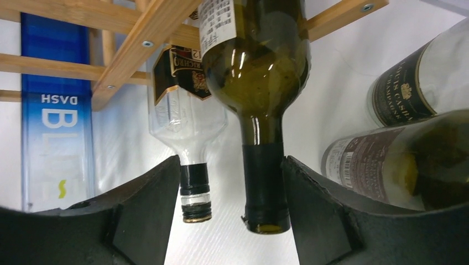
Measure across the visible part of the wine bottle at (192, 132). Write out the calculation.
True span ≈ 6.6 cm
Edges: (152, 135), (221, 131)
Span in the image = sqrt((221 - 152)^2 + (135 - 131)^2) = 69 px
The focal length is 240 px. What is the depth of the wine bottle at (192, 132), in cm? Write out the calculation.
Distance = focal length * true span / span in the image = 240 * 6.6 / 69 = 23.0 cm
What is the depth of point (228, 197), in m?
0.308
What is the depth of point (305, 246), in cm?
10.3
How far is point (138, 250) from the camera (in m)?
0.083
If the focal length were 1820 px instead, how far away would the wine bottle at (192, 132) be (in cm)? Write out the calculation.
Distance = focal length * true span / span in the image = 1820 * 6.6 / 69 = 174.1 cm
